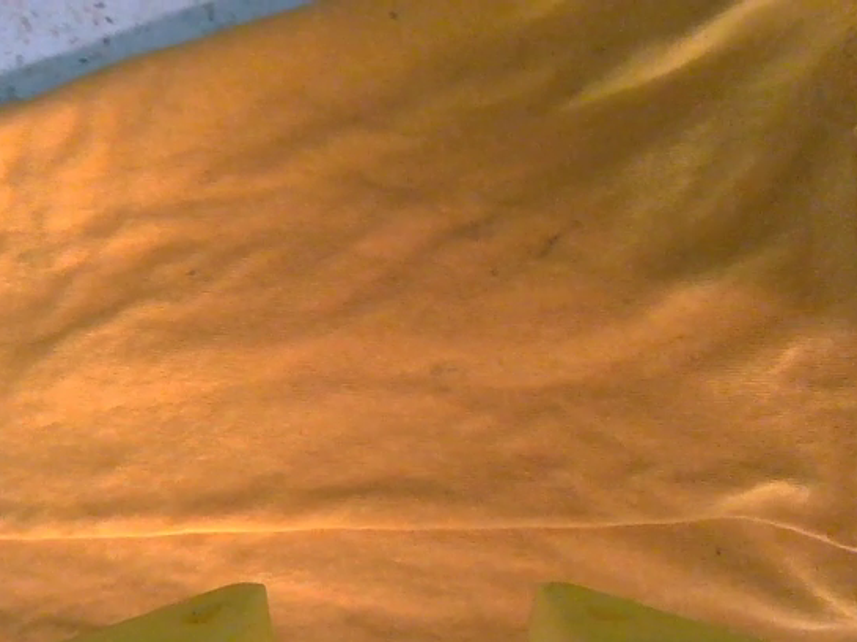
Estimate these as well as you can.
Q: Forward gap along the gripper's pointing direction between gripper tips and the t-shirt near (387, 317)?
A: Counting only the direction the gripper points, the t-shirt near (387, 317) is ahead of the jaw tips by 82mm.
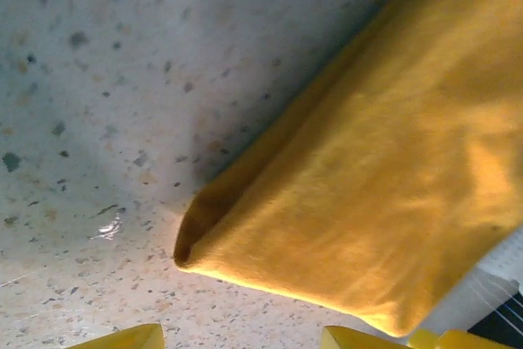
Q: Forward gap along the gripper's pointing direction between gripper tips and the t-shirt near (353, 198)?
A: Counting only the direction the gripper points, the t-shirt near (353, 198) is ahead of the jaw tips by 34mm.
